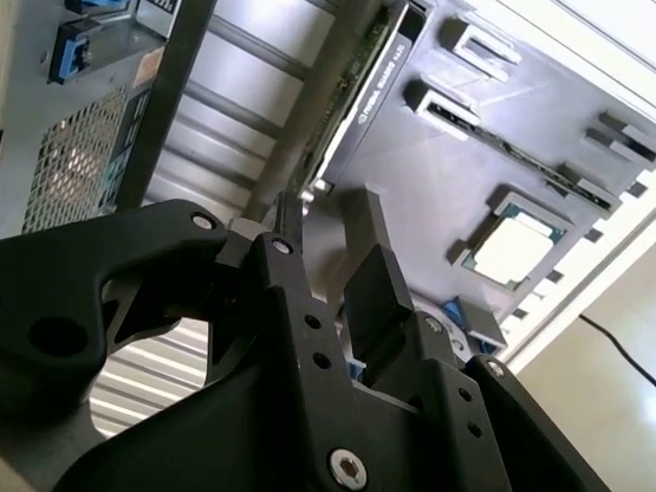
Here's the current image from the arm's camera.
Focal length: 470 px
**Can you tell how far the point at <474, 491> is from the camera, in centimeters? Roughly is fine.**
7 centimeters

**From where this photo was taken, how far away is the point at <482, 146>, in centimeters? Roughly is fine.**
29 centimeters

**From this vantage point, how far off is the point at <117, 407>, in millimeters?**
417 millimeters

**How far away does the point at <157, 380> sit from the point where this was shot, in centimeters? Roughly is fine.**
40 centimeters

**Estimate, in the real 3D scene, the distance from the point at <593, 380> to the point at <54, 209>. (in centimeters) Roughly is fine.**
185 centimeters

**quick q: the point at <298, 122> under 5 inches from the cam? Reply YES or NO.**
NO

